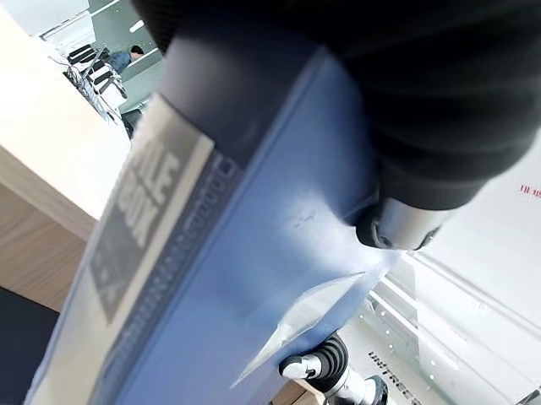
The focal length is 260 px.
Q1. Say whether pixel x=346, y=153 sits closer to the lens than pixel x=319, y=283 does.
A1. yes

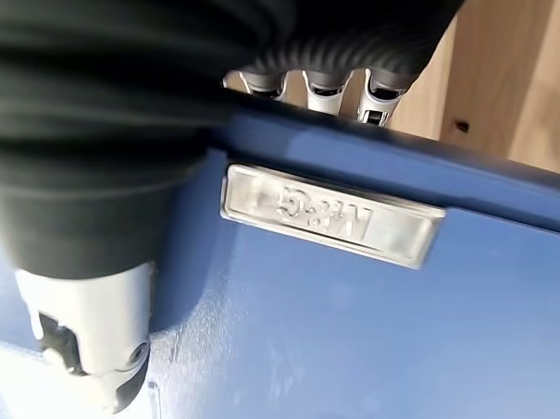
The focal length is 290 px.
Q2. Say whether pixel x=438, y=36 sits closer to the lens than pixel x=287, y=327 does.
A2. yes

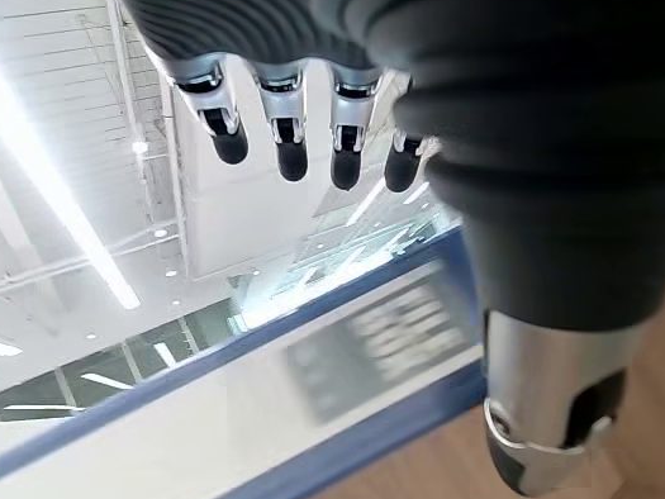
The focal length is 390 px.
Q3. Say whether pixel x=446, y=359 sits closer to the lens than pixel x=400, y=101 does.
A3. no

